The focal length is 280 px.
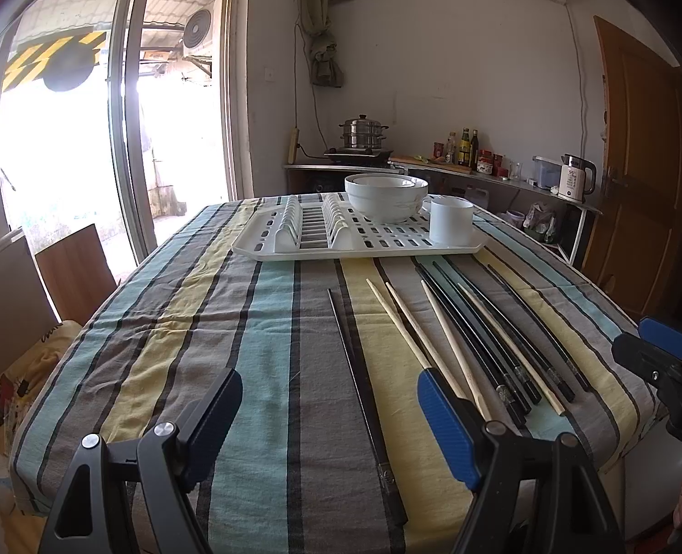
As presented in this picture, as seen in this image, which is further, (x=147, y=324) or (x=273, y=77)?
(x=273, y=77)

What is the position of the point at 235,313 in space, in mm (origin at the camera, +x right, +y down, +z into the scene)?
(-106, 36, 267)

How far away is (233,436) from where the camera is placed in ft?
0.49

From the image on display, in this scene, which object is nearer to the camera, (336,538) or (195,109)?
(336,538)

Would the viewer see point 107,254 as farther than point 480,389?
Yes

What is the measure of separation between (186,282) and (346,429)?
27.9 centimetres

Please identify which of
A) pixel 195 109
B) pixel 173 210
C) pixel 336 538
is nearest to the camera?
pixel 336 538

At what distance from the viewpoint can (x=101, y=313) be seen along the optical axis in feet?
0.85

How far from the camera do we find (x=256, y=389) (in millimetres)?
185

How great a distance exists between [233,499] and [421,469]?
11.0 cm

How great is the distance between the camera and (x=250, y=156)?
1400mm

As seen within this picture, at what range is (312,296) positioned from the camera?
298mm

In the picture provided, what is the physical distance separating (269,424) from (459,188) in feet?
5.90

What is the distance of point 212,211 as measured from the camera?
649 mm

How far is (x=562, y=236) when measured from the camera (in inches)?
53.25

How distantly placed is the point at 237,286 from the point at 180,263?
0.473 feet

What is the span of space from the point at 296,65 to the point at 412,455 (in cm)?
198.2

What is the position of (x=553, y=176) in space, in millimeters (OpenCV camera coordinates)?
(1219, -598, 1188)

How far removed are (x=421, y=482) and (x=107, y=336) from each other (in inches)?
12.60

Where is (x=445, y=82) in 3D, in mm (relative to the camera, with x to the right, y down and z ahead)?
(691, -1291, 1425)

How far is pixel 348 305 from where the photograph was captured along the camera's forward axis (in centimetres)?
28.3

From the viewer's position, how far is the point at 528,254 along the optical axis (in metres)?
0.42

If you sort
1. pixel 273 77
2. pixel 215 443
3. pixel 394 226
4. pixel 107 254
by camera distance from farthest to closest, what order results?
pixel 273 77 > pixel 107 254 > pixel 394 226 > pixel 215 443
